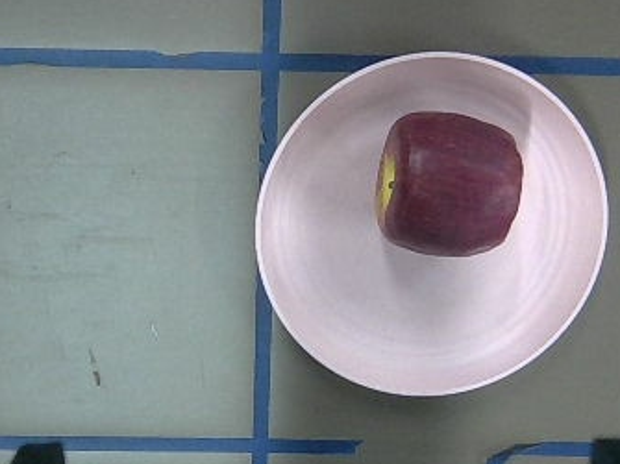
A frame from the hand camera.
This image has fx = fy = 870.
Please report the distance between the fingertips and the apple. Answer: 29.0 cm.
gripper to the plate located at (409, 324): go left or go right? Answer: Right.
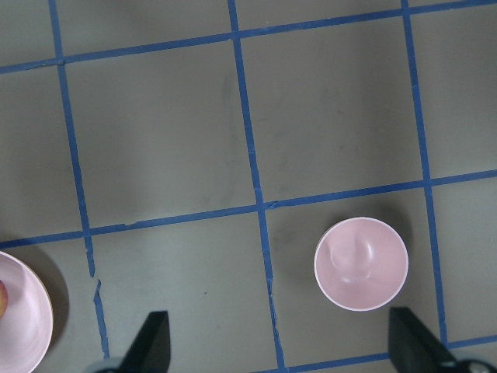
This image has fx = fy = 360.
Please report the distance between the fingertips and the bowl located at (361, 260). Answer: 37.6 cm.
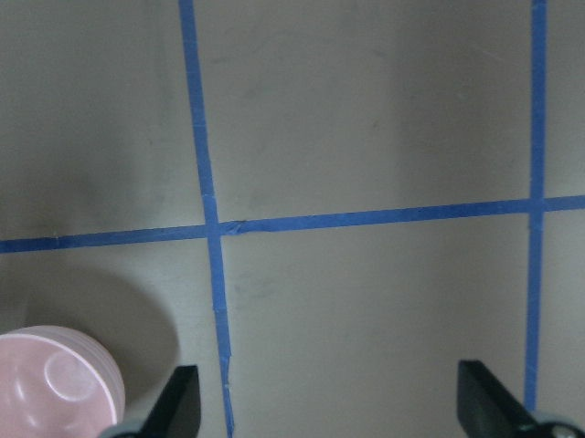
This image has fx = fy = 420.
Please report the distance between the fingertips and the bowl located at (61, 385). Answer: 32.4 cm.
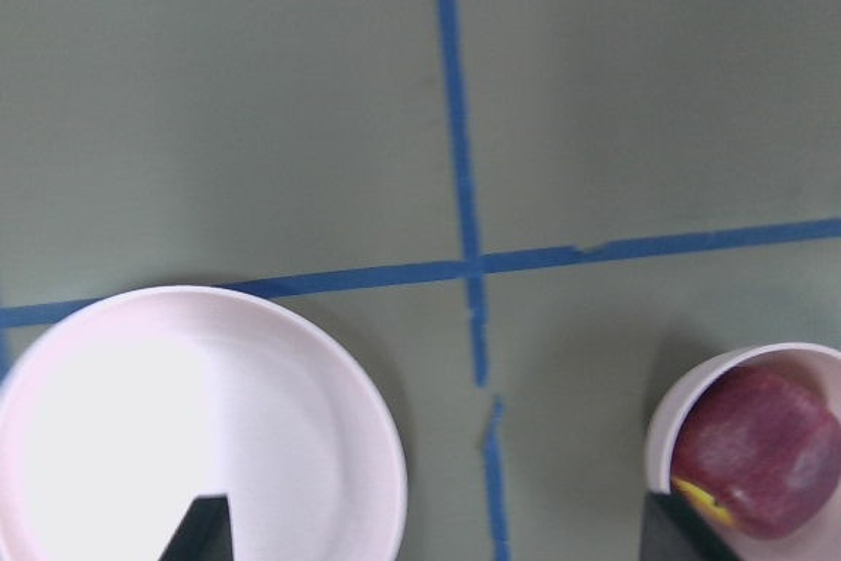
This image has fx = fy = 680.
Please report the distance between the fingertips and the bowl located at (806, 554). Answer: 28.1 cm.
